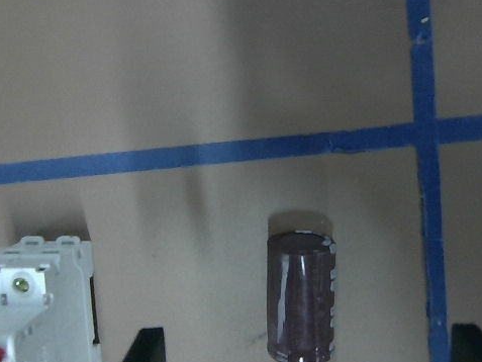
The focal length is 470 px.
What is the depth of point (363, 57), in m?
0.20
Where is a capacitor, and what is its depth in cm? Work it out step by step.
Position in the image: (301, 257)
Opposite edges: (266, 298), (333, 299)
Span in the image = √((333 - 266)² + (299 - 298)²) = 67 px
Physical span ≈ 2.9 cm
Depth = focal length × physical span / span in the image = 470 × 2.9 / 67 = 20.3 cm
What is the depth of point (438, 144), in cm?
20.8
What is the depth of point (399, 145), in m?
0.21
